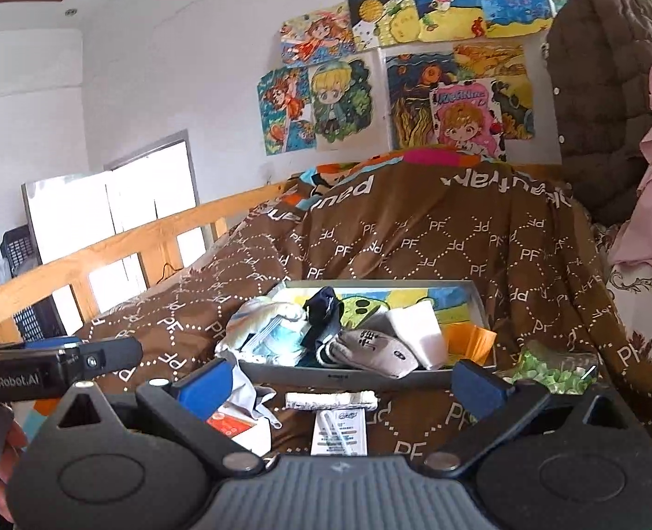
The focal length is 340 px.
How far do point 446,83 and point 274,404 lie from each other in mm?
1167

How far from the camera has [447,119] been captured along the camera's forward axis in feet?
3.59

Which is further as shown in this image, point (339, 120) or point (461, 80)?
point (339, 120)

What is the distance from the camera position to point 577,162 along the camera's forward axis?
0.68 meters

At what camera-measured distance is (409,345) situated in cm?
37.7

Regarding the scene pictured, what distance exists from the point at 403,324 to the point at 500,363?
0.13 metres

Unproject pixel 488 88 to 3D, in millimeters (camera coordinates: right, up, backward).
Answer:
(561, 630, -995)

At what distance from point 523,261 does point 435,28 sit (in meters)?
0.99

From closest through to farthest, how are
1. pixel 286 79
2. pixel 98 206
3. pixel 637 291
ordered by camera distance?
pixel 637 291
pixel 286 79
pixel 98 206

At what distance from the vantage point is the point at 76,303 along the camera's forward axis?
545 millimetres

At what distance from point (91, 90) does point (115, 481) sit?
9.355 feet

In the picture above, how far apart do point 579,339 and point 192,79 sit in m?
1.86

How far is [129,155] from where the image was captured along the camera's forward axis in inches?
73.49

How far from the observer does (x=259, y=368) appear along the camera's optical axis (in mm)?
418

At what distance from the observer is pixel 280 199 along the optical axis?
1.12 meters

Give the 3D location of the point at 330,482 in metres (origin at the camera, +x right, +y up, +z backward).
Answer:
(0.000, -0.037, -0.050)

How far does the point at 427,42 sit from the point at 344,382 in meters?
1.20

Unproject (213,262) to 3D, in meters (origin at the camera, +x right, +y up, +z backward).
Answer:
(-0.256, 0.007, -0.756)

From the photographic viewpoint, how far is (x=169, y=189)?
1.83 m

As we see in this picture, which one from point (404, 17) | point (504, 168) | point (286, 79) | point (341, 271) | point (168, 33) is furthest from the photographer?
point (168, 33)

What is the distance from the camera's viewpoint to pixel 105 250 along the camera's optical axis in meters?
0.61

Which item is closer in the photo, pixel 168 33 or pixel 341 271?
pixel 341 271

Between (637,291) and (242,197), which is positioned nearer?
(637,291)
